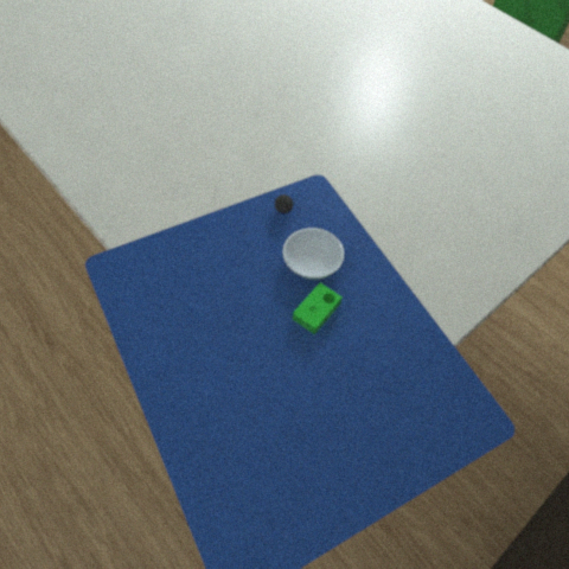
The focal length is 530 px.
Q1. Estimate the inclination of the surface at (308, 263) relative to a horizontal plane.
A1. Approx. 0 degrees.

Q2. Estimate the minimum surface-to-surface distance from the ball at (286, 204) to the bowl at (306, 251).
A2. Approx. 5 cm.

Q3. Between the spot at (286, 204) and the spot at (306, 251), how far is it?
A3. Approx. 8 cm.

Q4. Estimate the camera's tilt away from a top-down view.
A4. Approx. 33 degrees.

